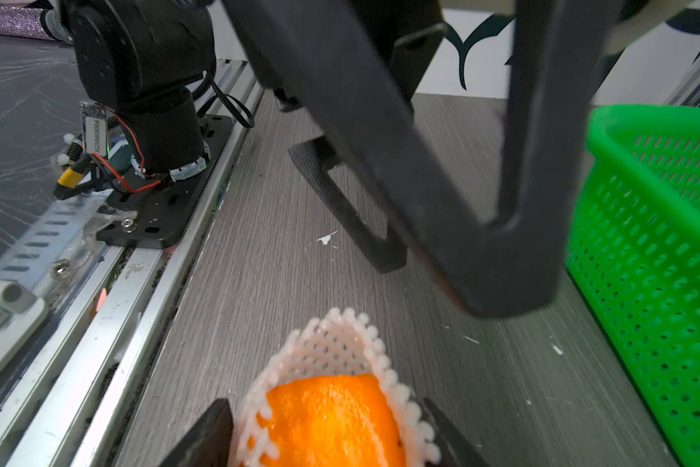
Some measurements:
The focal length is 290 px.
Is the green basket located at (x=661, y=245) closer to the image's right edge than to its left edge? Format: JSON
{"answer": "yes"}
To remove the green basket located at (x=661, y=245) from the shot by discarding one half, left or right, which half goes? Format: JSON
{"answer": "right"}
